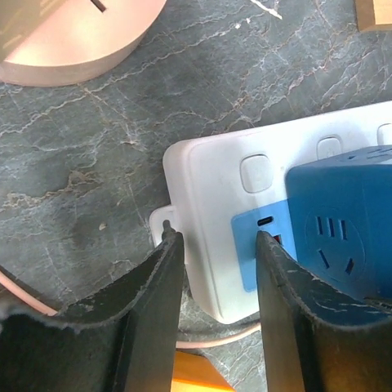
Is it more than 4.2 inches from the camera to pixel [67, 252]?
Yep
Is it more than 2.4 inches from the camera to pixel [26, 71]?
Yep
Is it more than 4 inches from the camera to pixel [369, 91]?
Yep
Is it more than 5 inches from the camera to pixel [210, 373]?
Yep
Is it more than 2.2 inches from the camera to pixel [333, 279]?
Yep
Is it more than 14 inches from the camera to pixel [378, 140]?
Nope
